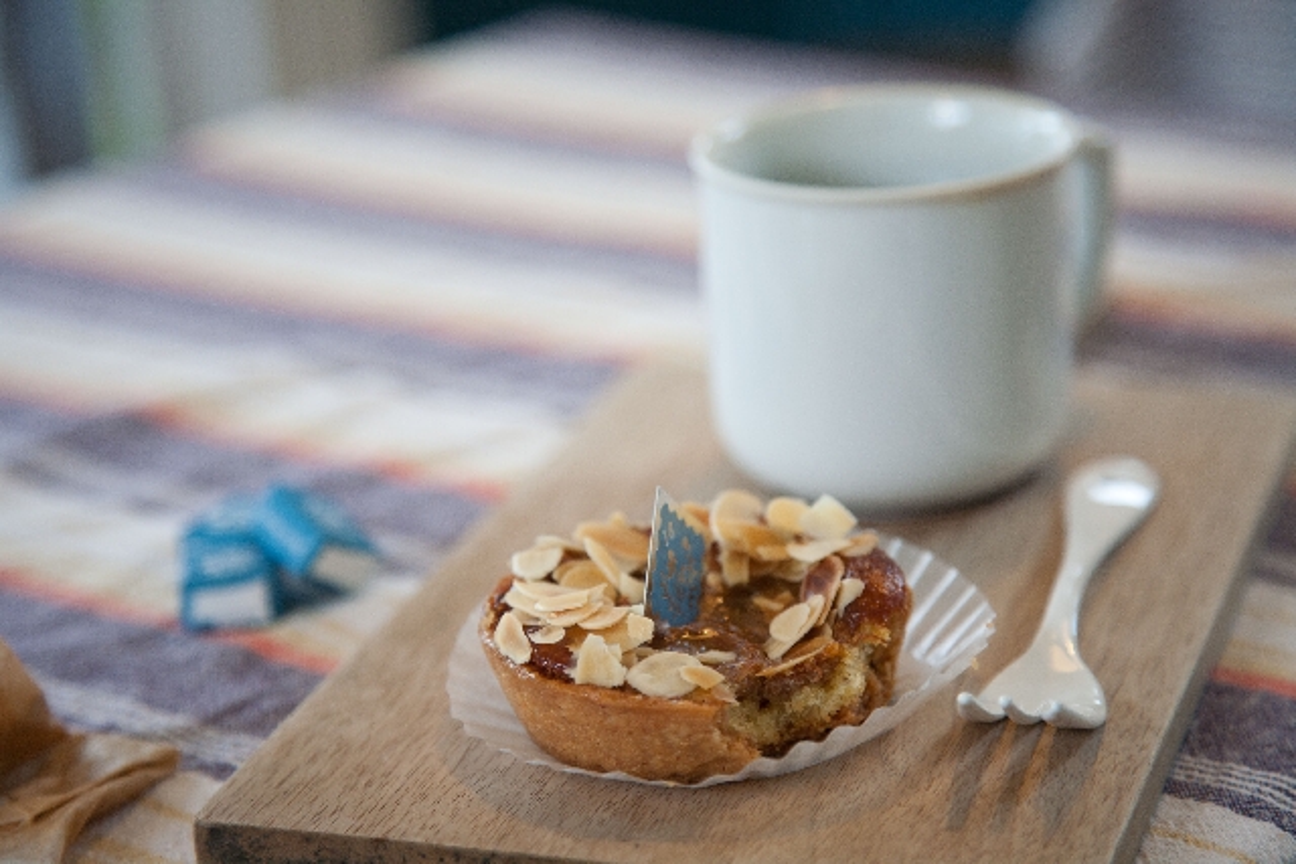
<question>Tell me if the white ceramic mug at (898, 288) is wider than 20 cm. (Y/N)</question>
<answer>N</answer>
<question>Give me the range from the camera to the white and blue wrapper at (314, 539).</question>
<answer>about 44.7 cm</answer>
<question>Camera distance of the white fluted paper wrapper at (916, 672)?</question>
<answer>about 39.1 cm</answer>
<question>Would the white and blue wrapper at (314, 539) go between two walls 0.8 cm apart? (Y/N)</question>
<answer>N</answer>
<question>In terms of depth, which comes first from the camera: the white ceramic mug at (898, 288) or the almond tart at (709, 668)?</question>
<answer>the almond tart</answer>
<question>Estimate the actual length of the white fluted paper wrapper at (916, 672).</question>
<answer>about 10.3 cm</answer>
